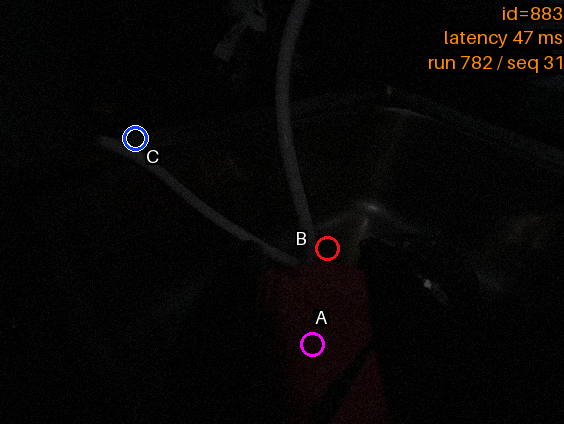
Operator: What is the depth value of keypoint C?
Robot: 32.7 centimetres
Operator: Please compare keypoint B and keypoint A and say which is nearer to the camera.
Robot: keypoint A
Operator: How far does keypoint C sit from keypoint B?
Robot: 32.3 centimetres
